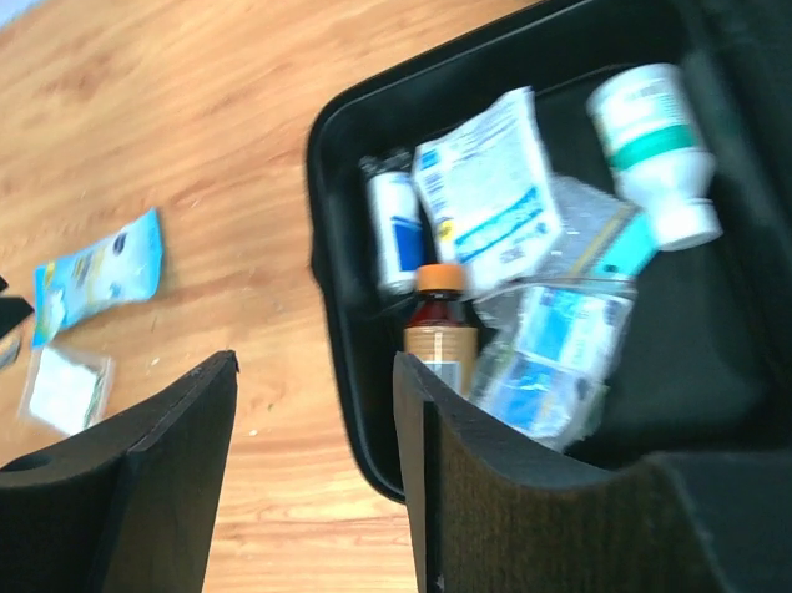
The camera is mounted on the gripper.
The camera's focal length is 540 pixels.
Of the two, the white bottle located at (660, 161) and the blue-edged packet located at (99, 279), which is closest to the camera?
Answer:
The white bottle.
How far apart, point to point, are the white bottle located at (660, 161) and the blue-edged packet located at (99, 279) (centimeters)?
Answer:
Around 46.4 centimeters.
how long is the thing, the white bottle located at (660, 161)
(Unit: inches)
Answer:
Around 4.1 inches.
